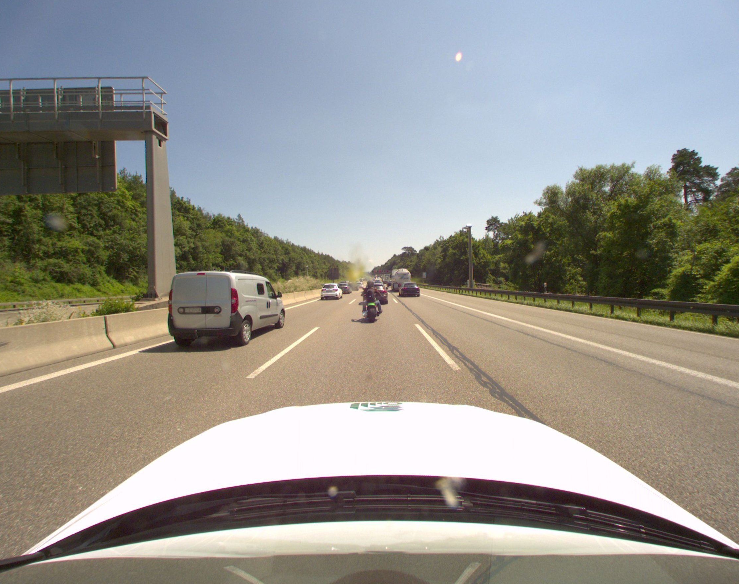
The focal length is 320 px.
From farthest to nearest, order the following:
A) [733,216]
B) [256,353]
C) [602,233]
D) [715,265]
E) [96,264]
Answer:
[96,264] > [733,216] > [602,233] > [715,265] > [256,353]

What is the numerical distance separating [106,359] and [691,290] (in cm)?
2662

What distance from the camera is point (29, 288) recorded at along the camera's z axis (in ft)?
101

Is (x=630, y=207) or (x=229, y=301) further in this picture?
(x=630, y=207)

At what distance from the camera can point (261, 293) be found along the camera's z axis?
9327 millimetres

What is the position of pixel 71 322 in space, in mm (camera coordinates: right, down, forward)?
(-6551, 654, 7111)

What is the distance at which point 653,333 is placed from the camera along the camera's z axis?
8.76 m

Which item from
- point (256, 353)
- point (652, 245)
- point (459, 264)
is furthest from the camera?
point (459, 264)

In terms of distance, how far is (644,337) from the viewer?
26.6 ft

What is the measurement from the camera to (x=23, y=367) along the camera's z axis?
5973 millimetres

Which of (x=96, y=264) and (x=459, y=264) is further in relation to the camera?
(x=459, y=264)

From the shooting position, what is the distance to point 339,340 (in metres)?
8.54

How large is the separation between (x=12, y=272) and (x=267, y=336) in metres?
36.1

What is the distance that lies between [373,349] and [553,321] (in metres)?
7.70

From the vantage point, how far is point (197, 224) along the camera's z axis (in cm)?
6359

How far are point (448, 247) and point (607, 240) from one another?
48.8 m

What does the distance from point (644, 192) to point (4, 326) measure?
3311 centimetres

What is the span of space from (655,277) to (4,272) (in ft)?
187

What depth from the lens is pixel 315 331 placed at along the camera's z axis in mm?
10162

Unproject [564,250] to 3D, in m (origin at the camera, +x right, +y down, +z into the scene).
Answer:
(21.47, -4.52, 34.95)

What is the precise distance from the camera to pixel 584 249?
1260 inches

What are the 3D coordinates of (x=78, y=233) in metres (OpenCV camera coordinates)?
(-33.28, -6.68, 36.67)

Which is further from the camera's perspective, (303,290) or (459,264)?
(459,264)
